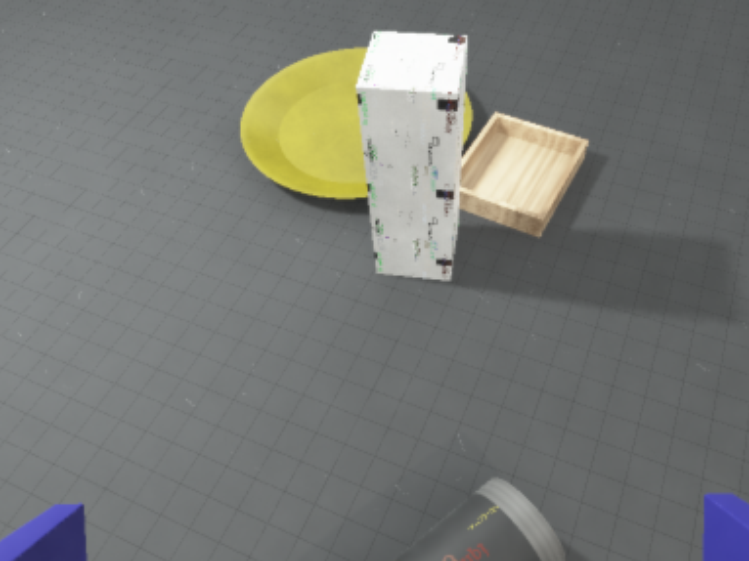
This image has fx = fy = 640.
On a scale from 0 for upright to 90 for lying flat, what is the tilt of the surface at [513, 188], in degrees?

Approximately 90°

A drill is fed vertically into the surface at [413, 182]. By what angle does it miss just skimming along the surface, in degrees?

Approximately 0°

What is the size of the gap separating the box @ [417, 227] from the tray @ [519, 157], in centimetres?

Approximately 2.2 cm

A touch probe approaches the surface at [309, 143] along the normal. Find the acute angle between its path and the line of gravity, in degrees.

Approximately 0°

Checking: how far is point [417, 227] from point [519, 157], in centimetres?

Approximately 17.9 cm

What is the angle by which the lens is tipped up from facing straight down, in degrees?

Approximately 38°

